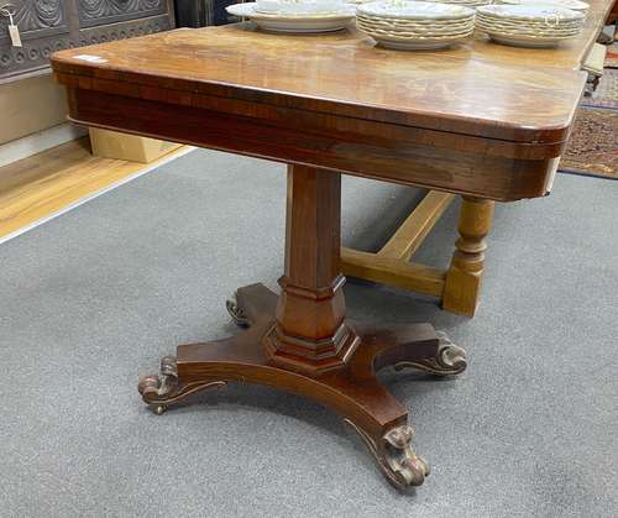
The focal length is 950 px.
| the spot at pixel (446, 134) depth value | 54.5in |
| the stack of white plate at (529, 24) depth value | 74.0in |
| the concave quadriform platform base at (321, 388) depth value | 72.9in |
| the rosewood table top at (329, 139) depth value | 57.7in |
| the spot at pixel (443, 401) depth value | 78.3in |
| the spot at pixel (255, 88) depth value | 58.2in |
